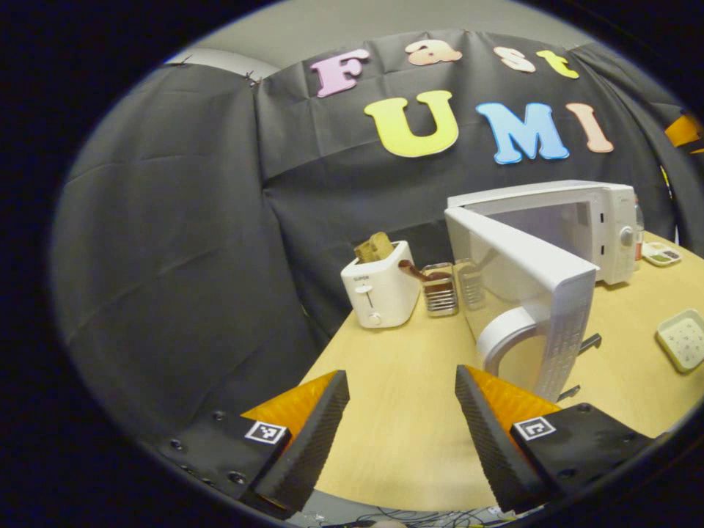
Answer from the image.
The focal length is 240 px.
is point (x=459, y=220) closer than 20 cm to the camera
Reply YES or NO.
NO
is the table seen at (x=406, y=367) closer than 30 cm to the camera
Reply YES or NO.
NO
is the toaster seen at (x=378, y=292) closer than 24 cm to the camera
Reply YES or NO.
NO
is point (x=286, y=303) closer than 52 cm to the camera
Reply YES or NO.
NO
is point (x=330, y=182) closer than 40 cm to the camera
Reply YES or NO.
NO
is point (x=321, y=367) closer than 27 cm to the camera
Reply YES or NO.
NO
